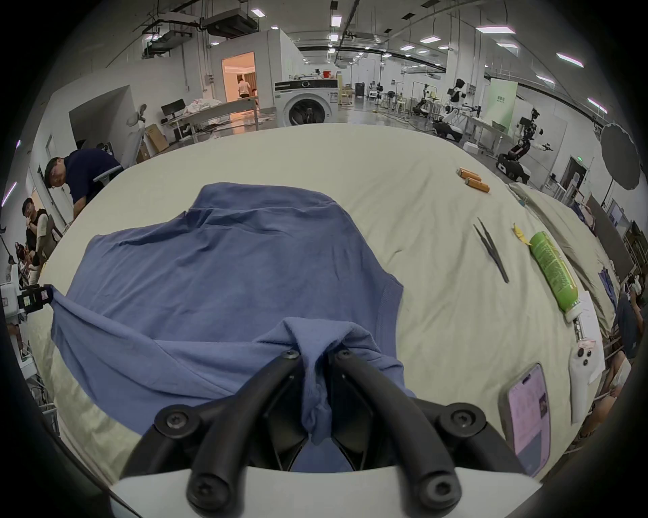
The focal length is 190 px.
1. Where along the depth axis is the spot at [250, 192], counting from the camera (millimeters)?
~254 mm
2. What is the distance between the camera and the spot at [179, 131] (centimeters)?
~360.0 cm
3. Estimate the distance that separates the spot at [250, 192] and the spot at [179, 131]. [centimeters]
~632.6 cm
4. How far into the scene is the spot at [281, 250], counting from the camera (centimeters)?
~21.6 cm
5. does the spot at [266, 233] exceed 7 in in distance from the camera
yes
